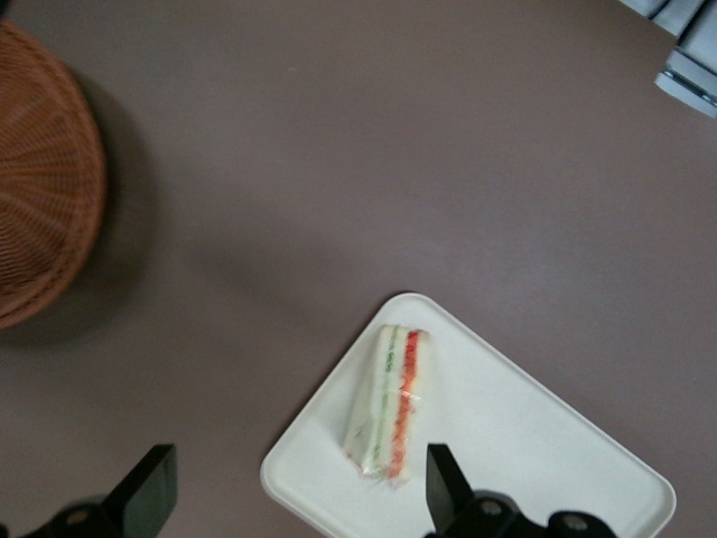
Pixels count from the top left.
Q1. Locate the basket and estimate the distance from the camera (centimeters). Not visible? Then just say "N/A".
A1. <39, 191>, 42 cm

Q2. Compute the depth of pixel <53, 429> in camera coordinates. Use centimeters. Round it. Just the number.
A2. 46

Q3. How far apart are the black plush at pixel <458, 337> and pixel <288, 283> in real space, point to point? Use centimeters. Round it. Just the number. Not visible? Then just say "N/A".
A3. N/A

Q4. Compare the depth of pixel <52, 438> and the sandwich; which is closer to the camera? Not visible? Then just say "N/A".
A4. sandwich

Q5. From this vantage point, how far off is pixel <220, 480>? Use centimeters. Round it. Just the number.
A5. 46

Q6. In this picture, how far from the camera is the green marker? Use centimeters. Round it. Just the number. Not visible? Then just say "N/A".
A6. N/A

